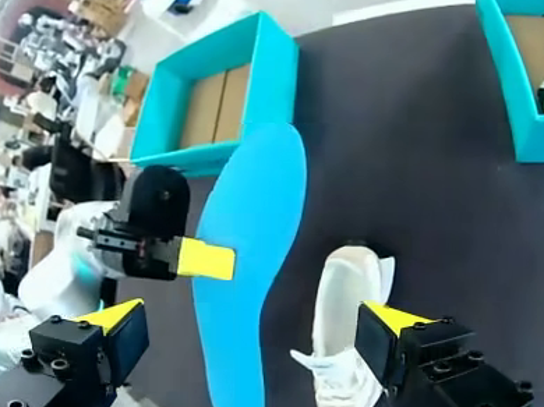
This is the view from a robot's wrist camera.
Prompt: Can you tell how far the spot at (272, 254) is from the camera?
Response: about 18.4 cm

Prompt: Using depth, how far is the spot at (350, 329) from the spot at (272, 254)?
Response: about 25.3 cm

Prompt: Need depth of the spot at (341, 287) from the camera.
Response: about 37.2 cm

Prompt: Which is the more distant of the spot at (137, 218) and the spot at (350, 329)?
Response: the spot at (350, 329)

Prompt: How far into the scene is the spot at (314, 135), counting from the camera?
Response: about 53.7 cm

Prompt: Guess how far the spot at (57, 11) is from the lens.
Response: about 346.0 cm

